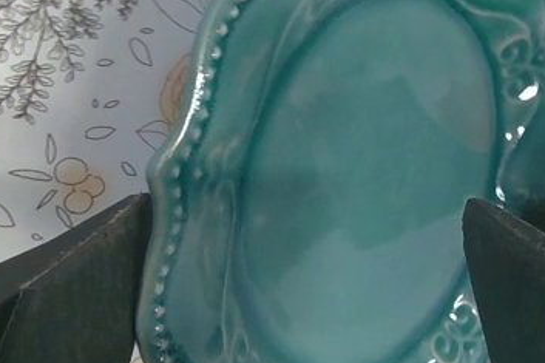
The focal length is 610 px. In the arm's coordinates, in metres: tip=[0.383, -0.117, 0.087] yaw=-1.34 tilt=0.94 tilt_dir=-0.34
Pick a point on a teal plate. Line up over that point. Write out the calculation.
Teal plate: at (380, 62)
Where the gripper would land: (261, 194)
Error right in the image ≈ 0.043 m
Error up in the image ≈ 0.036 m
Image right, in the arm's axes = (cos(yaw), sin(yaw)) = (cos(-1.34), sin(-1.34)) = (0.229, -0.973)
Image up, in the arm's axes = (-sin(yaw), cos(yaw)) = (0.973, 0.229)
Move = error right * image right + error up * image up = 0.043 * (0.229, -0.973) + 0.036 * (0.973, 0.229) = (0.045, -0.034) m
New position = tip + move = (0.383, -0.117) + (0.045, -0.034) = (0.428, -0.151) m
Distance to move = sqrt(0.045^2 + (-0.034)^2) = 0.056 m
Lined up to begin with (within 0.02 m)? 0.056 >= 0.02, so no
